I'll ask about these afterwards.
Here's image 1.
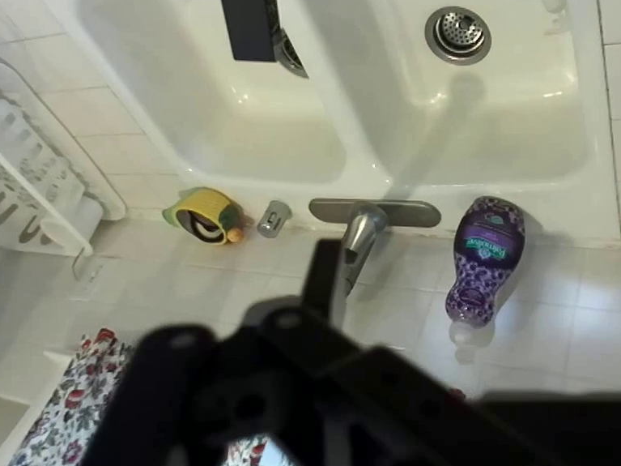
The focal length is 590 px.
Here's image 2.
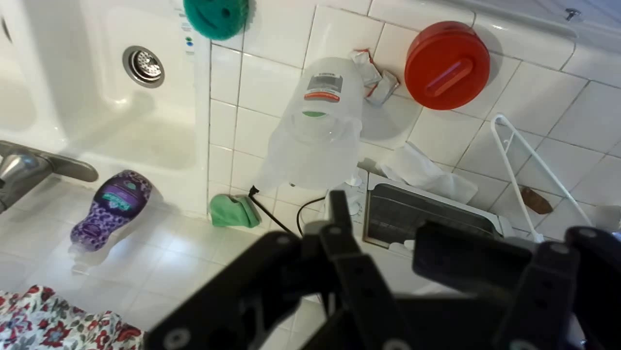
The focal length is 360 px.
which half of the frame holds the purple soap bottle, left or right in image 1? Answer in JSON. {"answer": "right"}
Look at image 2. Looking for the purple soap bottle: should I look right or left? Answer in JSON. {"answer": "left"}
